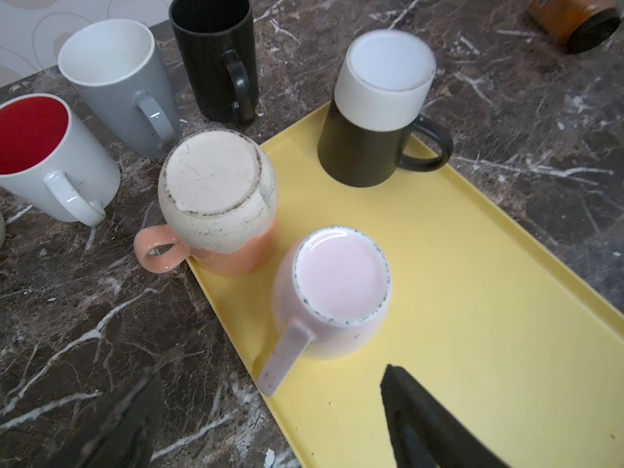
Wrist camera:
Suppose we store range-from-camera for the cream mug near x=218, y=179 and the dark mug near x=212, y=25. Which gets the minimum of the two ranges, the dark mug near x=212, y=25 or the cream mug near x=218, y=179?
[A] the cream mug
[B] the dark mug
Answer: [A] the cream mug
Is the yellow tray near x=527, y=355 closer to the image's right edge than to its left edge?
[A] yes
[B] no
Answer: [A] yes
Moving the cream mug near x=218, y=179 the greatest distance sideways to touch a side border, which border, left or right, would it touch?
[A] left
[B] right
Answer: [B] right
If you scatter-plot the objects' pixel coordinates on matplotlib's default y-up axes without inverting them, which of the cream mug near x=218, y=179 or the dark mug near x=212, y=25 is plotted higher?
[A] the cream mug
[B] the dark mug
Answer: [A] the cream mug
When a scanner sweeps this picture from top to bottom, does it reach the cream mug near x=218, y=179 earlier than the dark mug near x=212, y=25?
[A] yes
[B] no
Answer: [B] no
